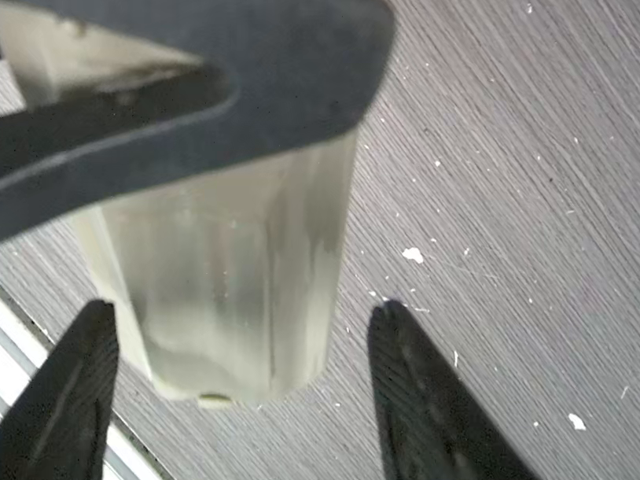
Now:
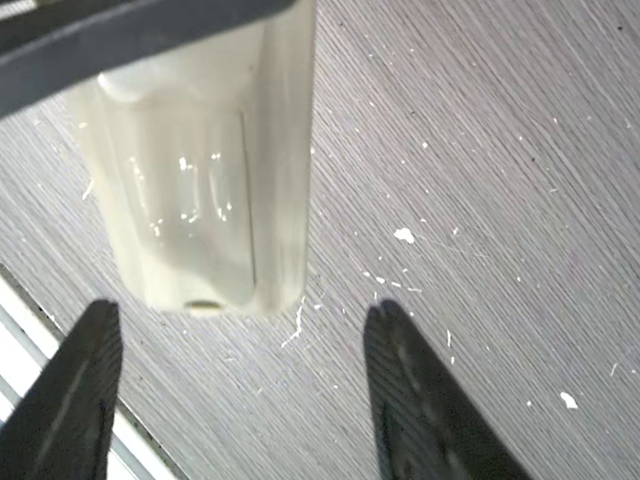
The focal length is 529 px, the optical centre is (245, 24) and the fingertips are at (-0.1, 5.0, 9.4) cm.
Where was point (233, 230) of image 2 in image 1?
[251, 335]
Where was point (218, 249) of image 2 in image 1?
[233, 348]
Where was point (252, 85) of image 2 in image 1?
[281, 197]
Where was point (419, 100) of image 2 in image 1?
[433, 117]
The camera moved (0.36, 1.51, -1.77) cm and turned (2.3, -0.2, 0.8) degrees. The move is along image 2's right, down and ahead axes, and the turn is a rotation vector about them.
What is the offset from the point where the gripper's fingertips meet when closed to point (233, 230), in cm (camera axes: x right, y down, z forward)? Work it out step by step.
In image 1: (251, 335)
Lens distortion: small
Without the rotation = (251, 335) rotated by (-2.3, 0.2, -0.8) degrees = (258, 364)
Shift in y = 364 − 230 = 134 px
Pixels from centre = 364 − 24 = 340 px
Depth = (focal length × move down − pixels from centre × move ahead) ÷ shift = (529 × 1.51 − 340 × (-1.77)) ÷ 134 = (798.79 − (-601.8)) ÷ 134 = 1400.59 ÷ 134 = 10.5 cm
Right of the camera ≈ -0.2 cm
Down from the camera ≈ 3.8 cm
From the fingertips = (right, down, depth) − fingertips = (-0.2, 3.8, 10.5) − (-0.1, 5.0, 9.4) = (-0.1, -1.2, 1.1) cm
Would closing now pinch that exact spot? maybe
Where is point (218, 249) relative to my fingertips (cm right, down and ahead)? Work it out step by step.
In image 1: (233, 348)
Lens distortion: small
Without the rotation = (233, 348) rotated by (-2.3, 0.2, -0.8) degrees = (239, 378)
Shift in y = 378 − 249 = 129 px
Pixels from centre = 378 − 24 = 354 px
Depth = (focal length × move down − pixels from centre × move ahead) ÷ shift = (529 × 1.51 − 354 × (-1.77)) ÷ 129 = (798.79 − (-626.58)) ÷ 129 = 1425.37 ÷ 129 = 11.0 cm
Right of the camera ≈ -0.6 cm
Down from the camera ≈ 4.4 cm
From the fingertips = (right, down, depth) − fingertips = (-0.6, 4.4, 11.0) − (-0.1, 5.0, 9.4) = (-0.5, -0.6, 1.6) cm
Would closing now pinch that exact spot? no
